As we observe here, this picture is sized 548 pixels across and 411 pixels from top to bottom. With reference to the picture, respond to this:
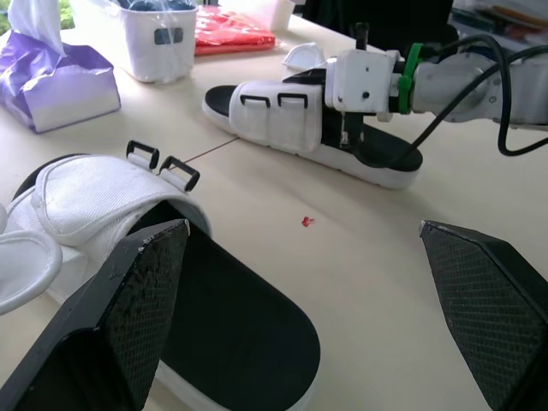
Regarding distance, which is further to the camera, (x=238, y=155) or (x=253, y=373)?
(x=238, y=155)

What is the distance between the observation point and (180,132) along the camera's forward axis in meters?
0.375

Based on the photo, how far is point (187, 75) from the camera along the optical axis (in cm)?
48.8

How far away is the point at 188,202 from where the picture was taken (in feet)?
0.712

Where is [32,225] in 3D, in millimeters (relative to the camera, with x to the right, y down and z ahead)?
(-136, 11, 185)

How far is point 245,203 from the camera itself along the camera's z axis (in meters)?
0.317

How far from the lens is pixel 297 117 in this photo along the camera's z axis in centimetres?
33.3

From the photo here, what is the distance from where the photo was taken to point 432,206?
1.176 feet

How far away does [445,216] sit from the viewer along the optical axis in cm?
35.0

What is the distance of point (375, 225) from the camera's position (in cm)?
32.5

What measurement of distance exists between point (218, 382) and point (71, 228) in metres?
0.109

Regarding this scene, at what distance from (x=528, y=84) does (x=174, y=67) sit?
1.268ft

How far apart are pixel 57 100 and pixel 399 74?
32.6 centimetres

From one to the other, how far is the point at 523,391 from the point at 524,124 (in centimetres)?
27.0

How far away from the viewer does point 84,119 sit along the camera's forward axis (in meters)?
0.362

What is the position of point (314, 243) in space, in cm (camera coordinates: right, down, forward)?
(3.2, 3.3, 29.5)

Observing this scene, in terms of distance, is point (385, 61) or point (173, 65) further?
point (173, 65)

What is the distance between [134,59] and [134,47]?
1.6cm

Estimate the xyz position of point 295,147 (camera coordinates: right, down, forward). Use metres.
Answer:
(0.019, -0.060, 0.352)

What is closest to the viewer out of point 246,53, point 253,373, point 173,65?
point 253,373

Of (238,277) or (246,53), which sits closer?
(238,277)

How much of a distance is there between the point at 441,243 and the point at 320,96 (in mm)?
257

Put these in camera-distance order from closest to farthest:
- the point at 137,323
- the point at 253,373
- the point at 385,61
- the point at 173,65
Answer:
the point at 137,323, the point at 253,373, the point at 385,61, the point at 173,65
